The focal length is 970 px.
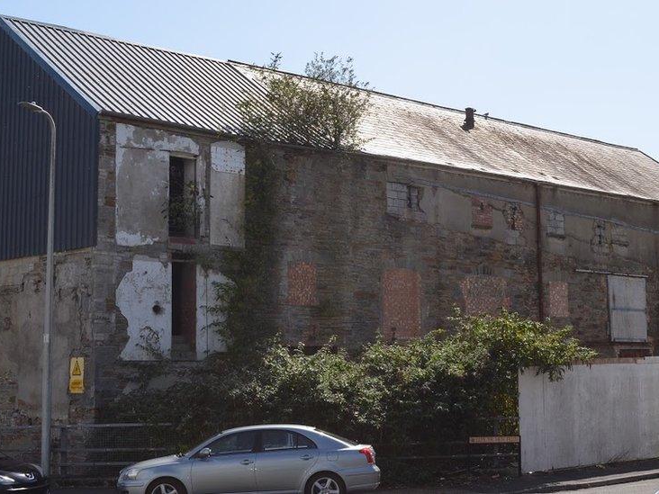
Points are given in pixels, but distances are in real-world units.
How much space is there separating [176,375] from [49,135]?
22.5 ft

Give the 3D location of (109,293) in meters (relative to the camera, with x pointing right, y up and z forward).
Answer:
(-4.95, -1.05, 21.79)

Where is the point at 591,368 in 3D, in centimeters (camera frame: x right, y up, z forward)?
(606, -281, 2224)

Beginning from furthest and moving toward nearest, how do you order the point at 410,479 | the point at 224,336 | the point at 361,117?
the point at 361,117 → the point at 224,336 → the point at 410,479

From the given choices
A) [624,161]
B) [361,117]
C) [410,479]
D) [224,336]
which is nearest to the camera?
[410,479]

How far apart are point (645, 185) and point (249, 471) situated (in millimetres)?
26219

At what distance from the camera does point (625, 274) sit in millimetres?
33618

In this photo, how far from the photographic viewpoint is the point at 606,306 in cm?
3285

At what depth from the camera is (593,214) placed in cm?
3307

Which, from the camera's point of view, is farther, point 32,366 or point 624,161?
point 624,161

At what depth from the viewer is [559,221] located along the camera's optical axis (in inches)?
1254

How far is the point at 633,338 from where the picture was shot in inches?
1309

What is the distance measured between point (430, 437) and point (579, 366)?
4.16 meters

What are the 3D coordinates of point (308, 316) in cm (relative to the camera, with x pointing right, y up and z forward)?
(-55, -179, 2498)

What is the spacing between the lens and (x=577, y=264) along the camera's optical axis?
105 ft

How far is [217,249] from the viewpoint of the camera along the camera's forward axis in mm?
23585

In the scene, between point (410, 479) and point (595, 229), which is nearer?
point (410, 479)

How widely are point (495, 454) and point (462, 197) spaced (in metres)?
10.4

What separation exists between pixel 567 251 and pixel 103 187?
1641 centimetres

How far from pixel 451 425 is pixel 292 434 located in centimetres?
538

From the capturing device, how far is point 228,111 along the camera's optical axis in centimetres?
2543

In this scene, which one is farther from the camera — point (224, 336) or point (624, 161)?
point (624, 161)

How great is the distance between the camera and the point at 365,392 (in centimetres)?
1999
